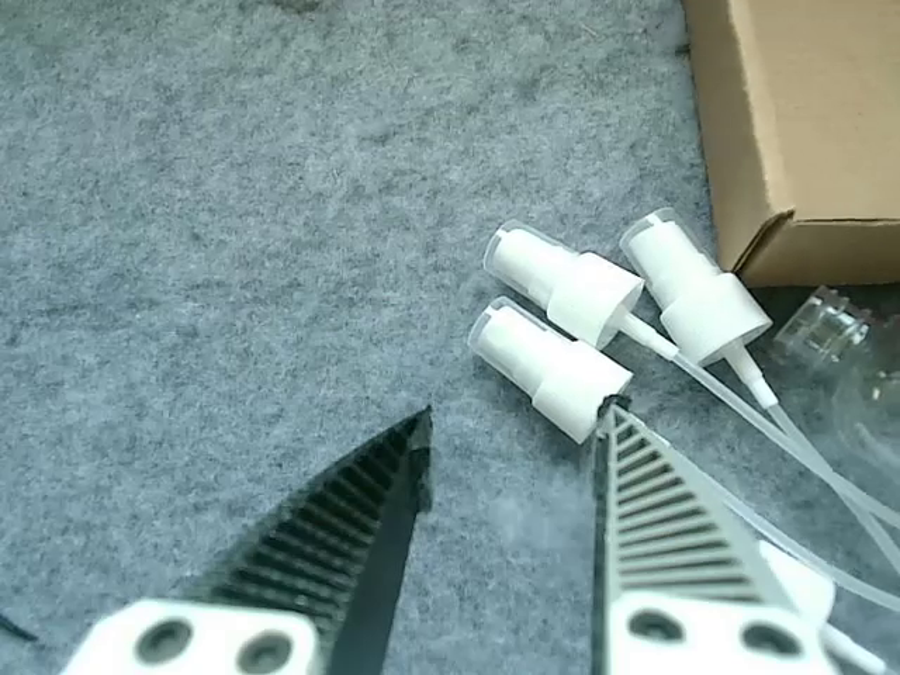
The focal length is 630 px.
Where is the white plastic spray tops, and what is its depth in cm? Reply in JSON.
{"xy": [563, 288], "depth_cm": 16.6}
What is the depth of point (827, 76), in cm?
14.9
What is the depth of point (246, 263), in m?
0.205
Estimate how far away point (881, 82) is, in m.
0.146
